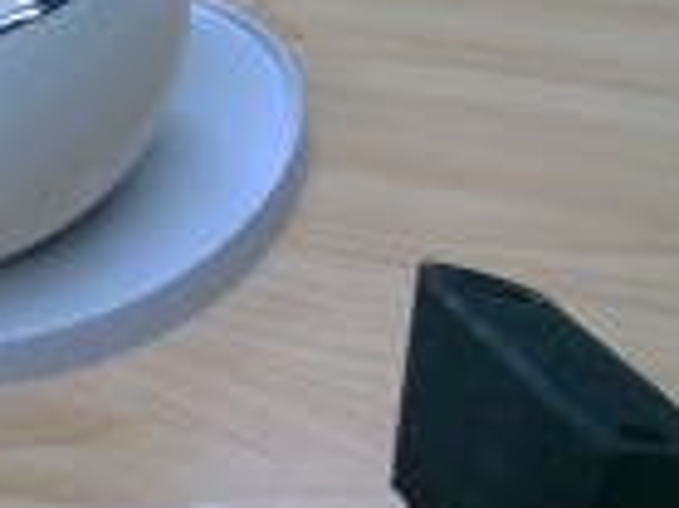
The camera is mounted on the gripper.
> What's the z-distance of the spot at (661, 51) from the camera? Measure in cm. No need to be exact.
Somewhere near 34 cm.
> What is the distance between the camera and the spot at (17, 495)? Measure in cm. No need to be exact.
Roughly 23 cm.
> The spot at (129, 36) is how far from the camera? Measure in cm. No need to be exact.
Looks like 23 cm.
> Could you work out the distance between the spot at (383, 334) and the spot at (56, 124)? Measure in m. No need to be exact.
Around 0.09 m.
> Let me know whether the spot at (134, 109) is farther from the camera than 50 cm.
No.
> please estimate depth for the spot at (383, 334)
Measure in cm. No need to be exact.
It's 26 cm away.
